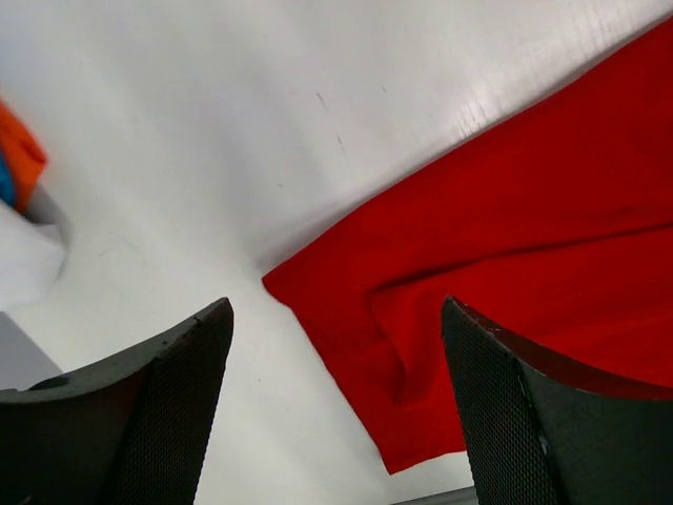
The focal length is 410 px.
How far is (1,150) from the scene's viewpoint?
254 millimetres

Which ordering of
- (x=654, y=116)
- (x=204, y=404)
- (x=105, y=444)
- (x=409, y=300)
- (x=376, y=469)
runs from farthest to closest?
(x=376, y=469) > (x=409, y=300) > (x=654, y=116) > (x=204, y=404) > (x=105, y=444)

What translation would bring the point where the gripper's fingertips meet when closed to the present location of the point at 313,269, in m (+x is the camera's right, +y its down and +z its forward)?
(-0.015, -0.009, 0.113)

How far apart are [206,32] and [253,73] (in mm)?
32

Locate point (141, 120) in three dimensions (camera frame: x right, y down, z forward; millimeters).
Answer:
(-120, -81, 246)

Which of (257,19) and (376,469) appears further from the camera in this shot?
(376,469)

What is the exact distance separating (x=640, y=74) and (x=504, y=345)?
0.179 meters

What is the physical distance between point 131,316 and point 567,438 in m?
0.318

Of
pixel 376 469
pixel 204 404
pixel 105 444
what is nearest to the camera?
pixel 105 444

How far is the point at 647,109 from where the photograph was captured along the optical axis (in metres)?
0.200

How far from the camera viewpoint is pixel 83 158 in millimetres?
263

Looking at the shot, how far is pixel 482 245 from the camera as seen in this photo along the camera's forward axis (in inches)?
9.57

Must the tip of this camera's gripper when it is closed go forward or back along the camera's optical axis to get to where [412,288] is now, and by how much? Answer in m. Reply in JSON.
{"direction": "forward", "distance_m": 0.108}

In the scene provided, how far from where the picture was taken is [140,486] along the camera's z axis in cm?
8.1

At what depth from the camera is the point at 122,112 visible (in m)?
0.245

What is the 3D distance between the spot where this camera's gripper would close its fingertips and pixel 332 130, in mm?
120

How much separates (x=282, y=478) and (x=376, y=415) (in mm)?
130

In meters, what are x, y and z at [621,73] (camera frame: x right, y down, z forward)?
(0.135, -0.088, 0.195)

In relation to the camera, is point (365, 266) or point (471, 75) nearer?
point (471, 75)

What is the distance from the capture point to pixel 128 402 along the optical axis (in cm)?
7.6

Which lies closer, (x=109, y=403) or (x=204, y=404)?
(x=109, y=403)

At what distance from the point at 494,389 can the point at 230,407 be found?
29.3 centimetres

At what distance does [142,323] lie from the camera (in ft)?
1.041

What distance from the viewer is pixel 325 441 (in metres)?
0.345

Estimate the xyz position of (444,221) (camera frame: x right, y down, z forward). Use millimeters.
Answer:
(61, -20, 240)

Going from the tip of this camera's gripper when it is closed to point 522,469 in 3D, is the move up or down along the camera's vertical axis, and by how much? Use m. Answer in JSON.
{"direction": "down", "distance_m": 0.026}

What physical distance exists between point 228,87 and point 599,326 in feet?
0.877
